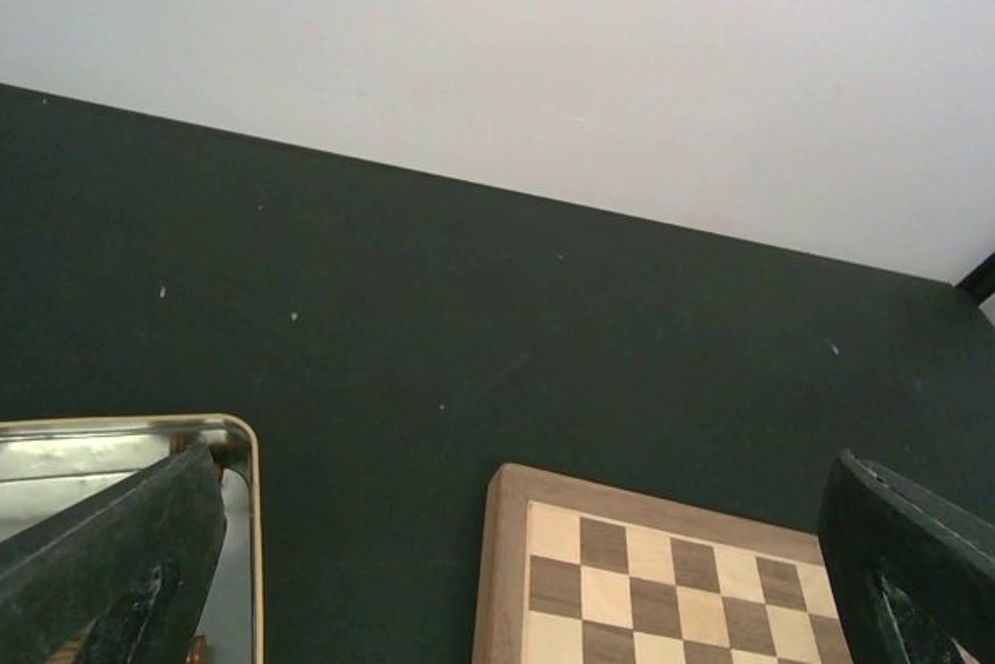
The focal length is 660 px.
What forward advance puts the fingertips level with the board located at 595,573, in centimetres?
18.8 centimeters
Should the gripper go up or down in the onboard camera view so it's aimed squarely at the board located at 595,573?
down
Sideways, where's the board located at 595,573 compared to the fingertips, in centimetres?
4.0 centimeters right
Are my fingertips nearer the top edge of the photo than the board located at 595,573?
yes
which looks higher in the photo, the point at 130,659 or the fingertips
the fingertips
